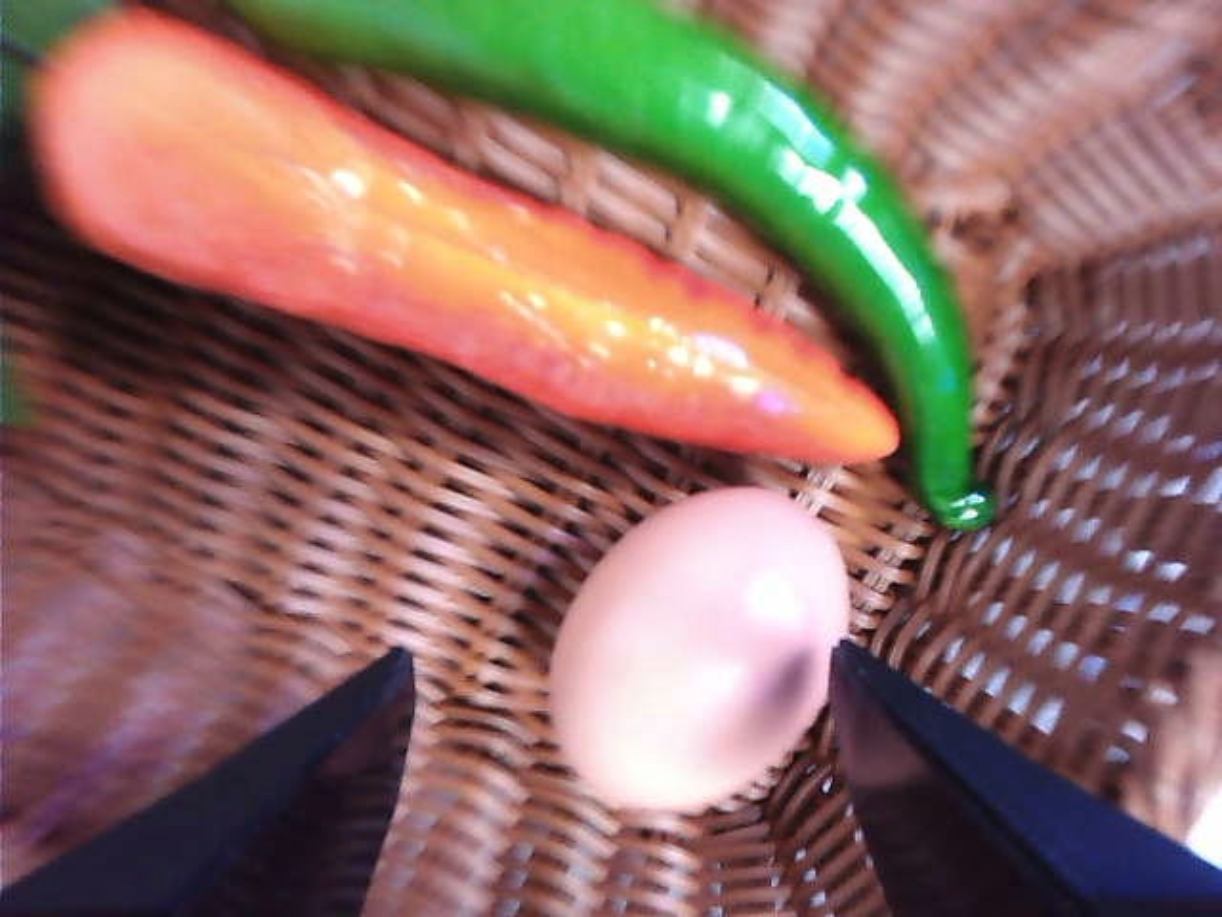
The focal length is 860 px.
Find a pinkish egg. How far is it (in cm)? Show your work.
Location: (697, 639)
Opposite edges: (601, 797), (796, 504)
Size in pixels = √((796 − 601)² + (797 − 504)²) = 352 px
Real size ≈ 5.9 cm
Depth = focal length × real size ÷ size in pixels = 860 × 5.9 ÷ 352 = 14.4 cm
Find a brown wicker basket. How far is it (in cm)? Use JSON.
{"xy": [260, 497], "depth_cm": 17.4}
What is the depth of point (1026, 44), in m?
0.120
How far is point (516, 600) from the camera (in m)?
0.178
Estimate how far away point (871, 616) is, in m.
0.179
